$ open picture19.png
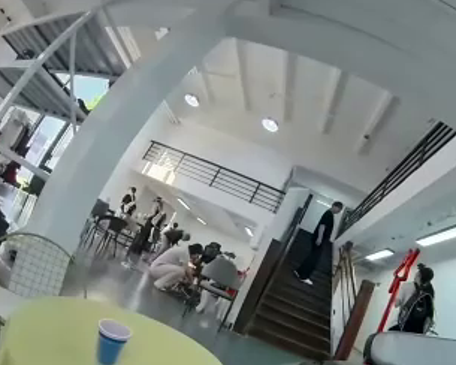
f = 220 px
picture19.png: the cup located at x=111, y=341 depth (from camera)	0.39 m
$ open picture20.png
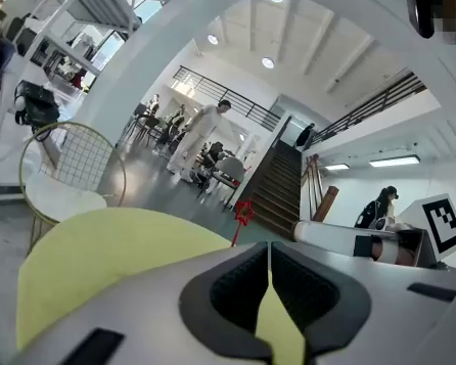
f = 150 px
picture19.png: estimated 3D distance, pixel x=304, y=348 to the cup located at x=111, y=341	2.77 m
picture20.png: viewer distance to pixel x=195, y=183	3.04 m
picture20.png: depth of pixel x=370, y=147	2.33 m
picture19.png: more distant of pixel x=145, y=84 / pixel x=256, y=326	pixel x=256, y=326
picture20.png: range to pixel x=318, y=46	3.77 m
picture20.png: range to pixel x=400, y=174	1.87 m
